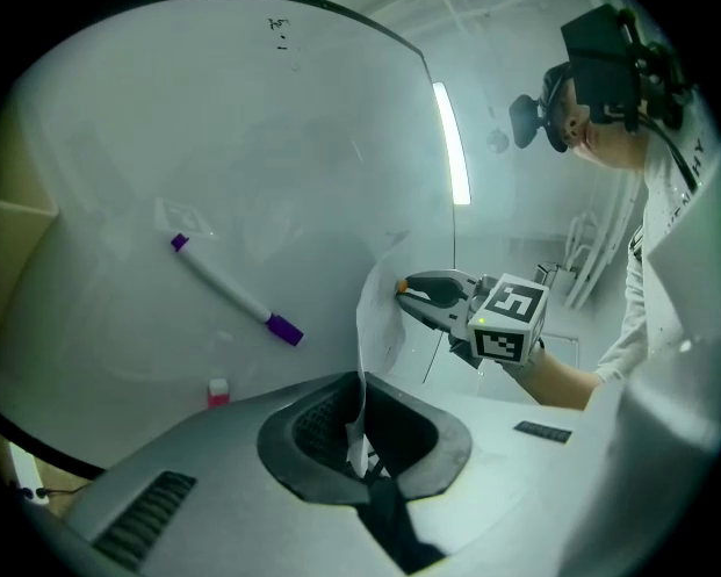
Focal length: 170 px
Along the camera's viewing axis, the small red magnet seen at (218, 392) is nine centimetres out.
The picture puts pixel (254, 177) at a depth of nine centimetres.
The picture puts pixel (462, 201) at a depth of one hundred sixty-seven centimetres.
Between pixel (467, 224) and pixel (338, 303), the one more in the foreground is pixel (338, 303).
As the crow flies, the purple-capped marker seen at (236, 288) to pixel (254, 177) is seven centimetres.
